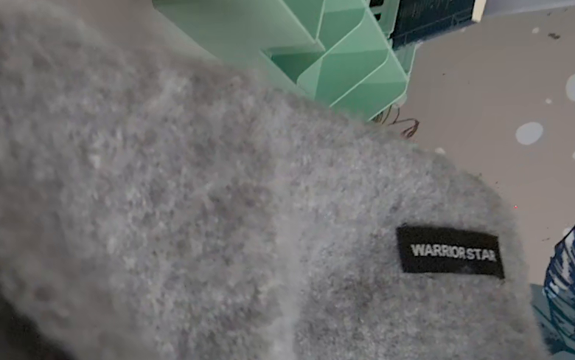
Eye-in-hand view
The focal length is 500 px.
Operator: Please tell me the depth of the spot at (563, 184) as seen from the camera.
Robot: 65 centimeters
Operator: Give me the depth of the spot at (431, 296).
Robot: 23 centimeters
Operator: How far is the spot at (475, 280) located from the spot at (563, 184)?
Robot: 45 centimeters
Operator: How far is the spot at (475, 280) from me, looking through this camera?
Robot: 24 centimeters
Operator: Could you check which is nearer to the camera, the spot at (389, 341) or the spot at (519, 126)?
Robot: The spot at (389, 341)
Operator: I'd like the distance from the camera to the spot at (424, 257).
Robot: 24 centimeters
